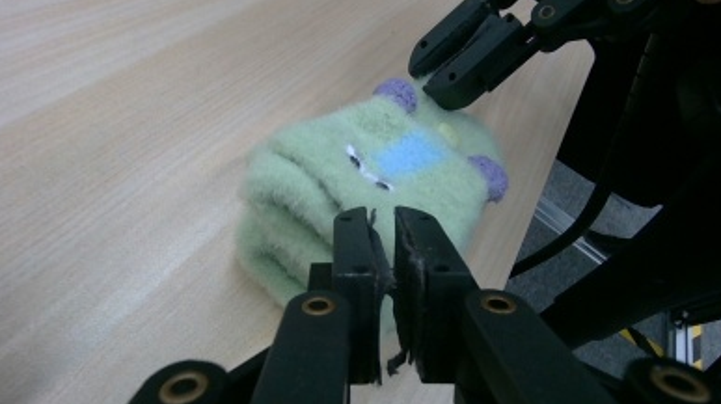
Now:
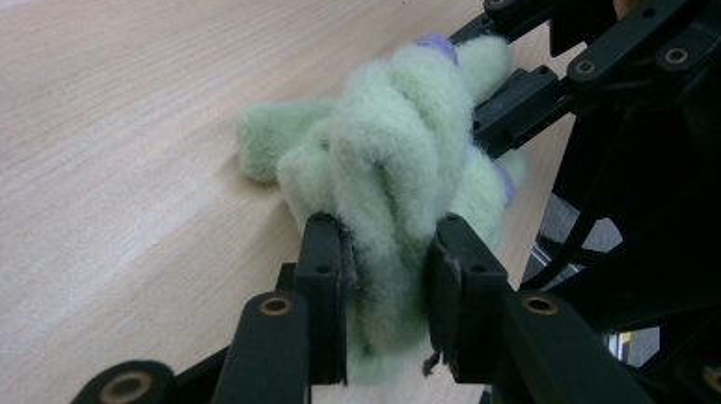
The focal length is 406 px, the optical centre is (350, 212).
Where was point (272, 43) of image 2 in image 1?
[278, 85]
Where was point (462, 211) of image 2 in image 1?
[433, 208]
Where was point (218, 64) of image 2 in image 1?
[231, 111]
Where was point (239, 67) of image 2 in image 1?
[248, 111]
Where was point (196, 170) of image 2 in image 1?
[217, 198]
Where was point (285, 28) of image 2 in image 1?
[289, 70]
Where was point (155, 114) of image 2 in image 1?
[183, 158]
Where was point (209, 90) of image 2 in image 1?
[224, 133]
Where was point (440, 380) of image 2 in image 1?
hidden
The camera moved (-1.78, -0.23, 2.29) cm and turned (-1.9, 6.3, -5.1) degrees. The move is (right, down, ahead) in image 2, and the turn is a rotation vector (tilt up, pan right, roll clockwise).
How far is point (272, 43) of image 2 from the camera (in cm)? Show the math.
Match in image 1: (278, 85)
Lens distortion: small
With the camera's turn undone = (278, 85) rotated by (1.9, -6.3, 5.1) degrees = (243, 59)
Parallax in x = 243 - 272 = -29 px
Pixels from centre = 243 - 350 = -107 px
Depth = (focal length * move right - pixels from centre * move ahead) / parallax = (406 * (-1.78) - (-107) * 2.29) / (-29) = (-722.68 - (-245.03)) / (-29) = -477.65 / (-29) = 16.5 cm
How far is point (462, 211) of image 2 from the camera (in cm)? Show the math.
Match in image 1: (433, 208)
Lens distortion: small
With the camera's turn undone = (433, 208) rotated by (1.9, -6.3, 5.1) degrees = (388, 200)
Parallax in x = 388 - 462 = -74 px
Pixels from centre = 388 - 350 = 38 px
Depth = (focal length * move right - pixels from centre * move ahead) / parallax = (406 * (-1.78) - 38 * 2.29) / (-74) = (-722.68 - 87.02) / (-74) = -809.7 / (-74) = 10.9 cm
